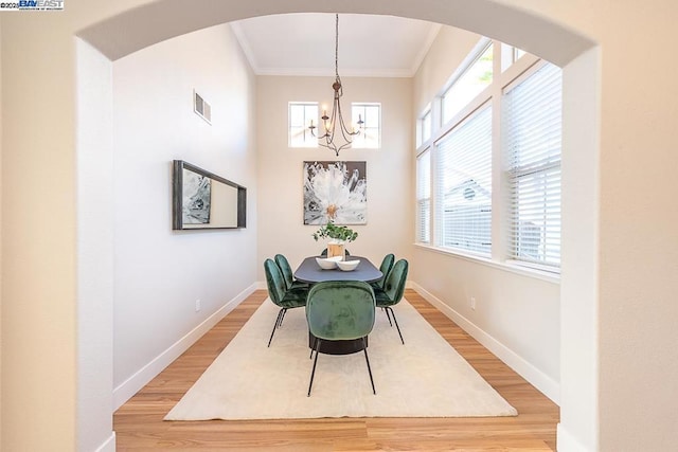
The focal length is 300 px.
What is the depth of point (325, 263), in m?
3.154
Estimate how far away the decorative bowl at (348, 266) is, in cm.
300.8
